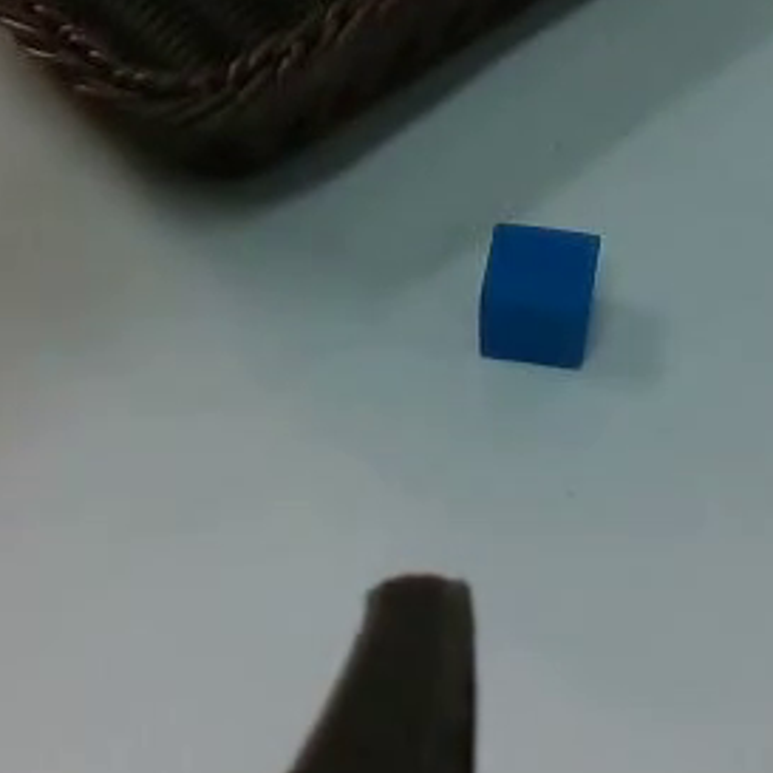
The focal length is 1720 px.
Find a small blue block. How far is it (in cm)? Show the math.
Pixel: (545, 267)
Endpoints: (529, 360), (546, 231)
Size in the image = √((546 − 529)² + (360 − 231)²) = 130 px
Physical size ≈ 3.6 cm
Distance from the camera = focal length × physical size ÷ size in the image = 1720 × 3.6 ÷ 130 = 47.6 cm
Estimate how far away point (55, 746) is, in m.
0.406
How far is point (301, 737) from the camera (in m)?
0.407
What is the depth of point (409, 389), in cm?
47.2
